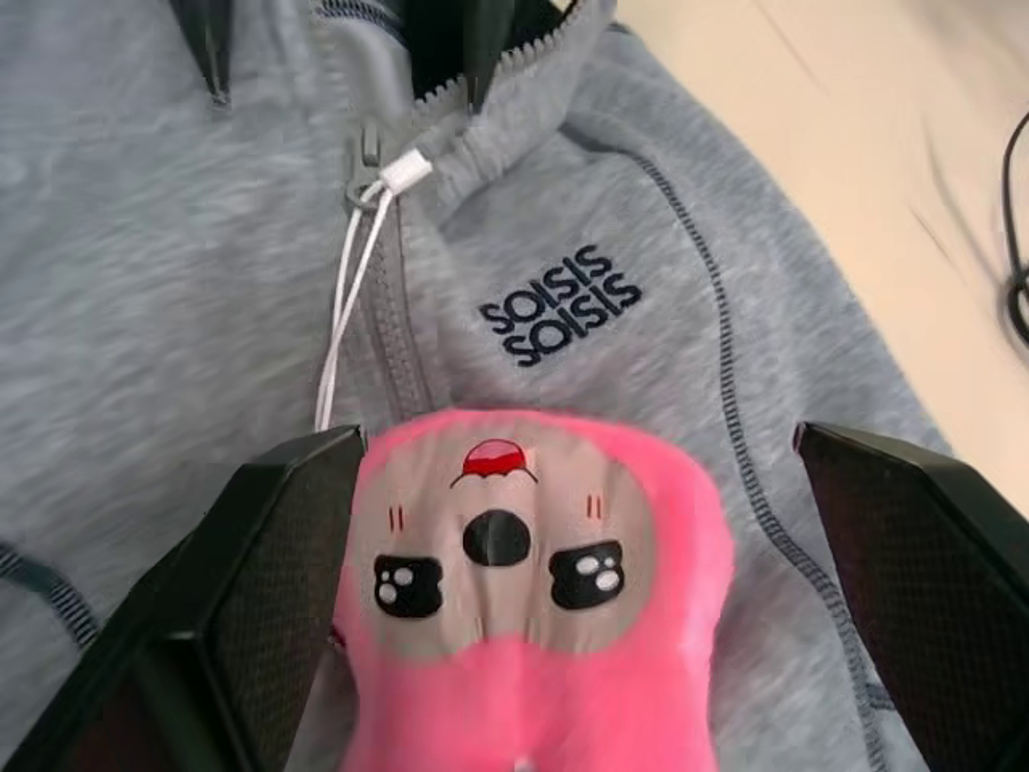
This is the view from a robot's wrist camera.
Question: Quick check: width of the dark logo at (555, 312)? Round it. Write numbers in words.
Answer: Two centimetres.

